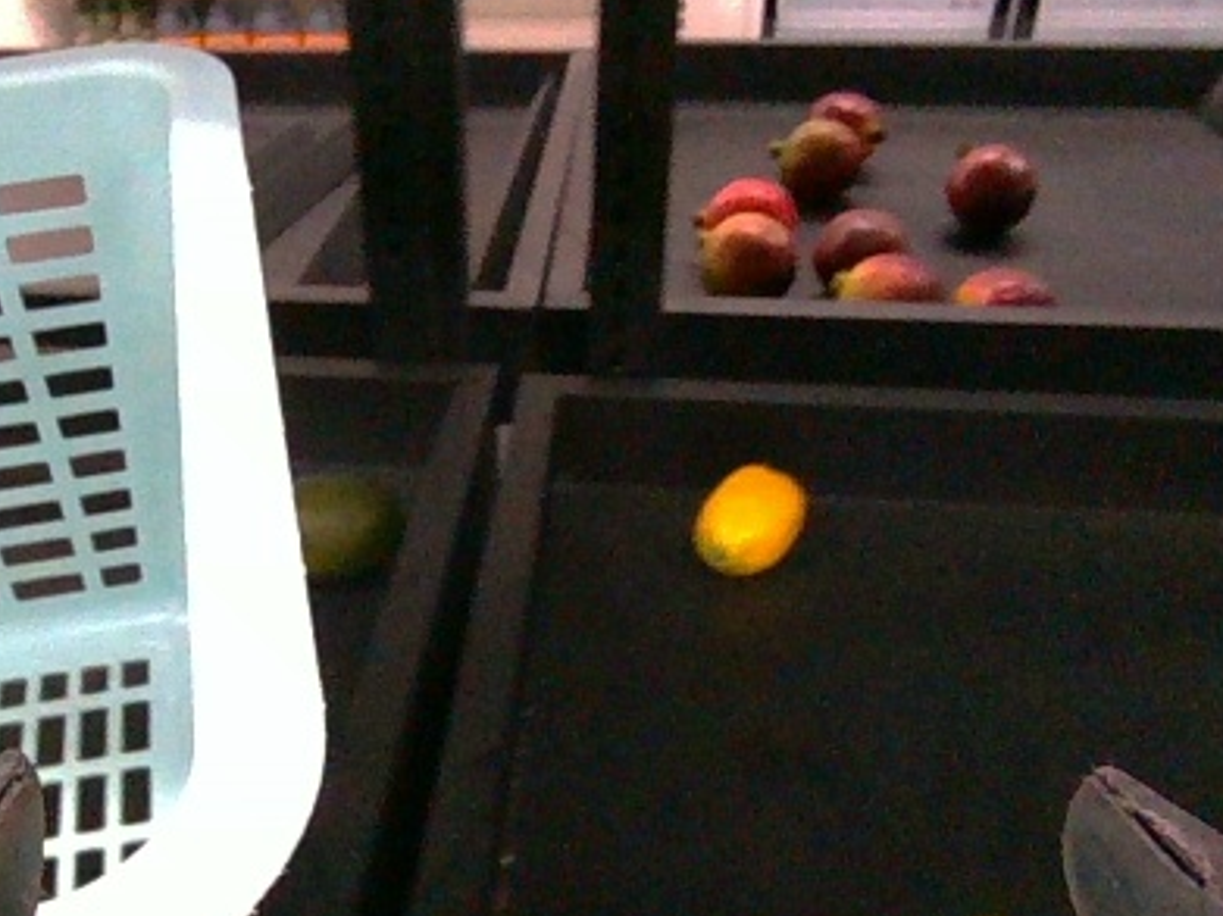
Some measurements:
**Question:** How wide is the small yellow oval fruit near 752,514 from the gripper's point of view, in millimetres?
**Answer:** Approximately 55 mm

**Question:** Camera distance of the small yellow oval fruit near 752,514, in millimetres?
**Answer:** Approximately 728 mm

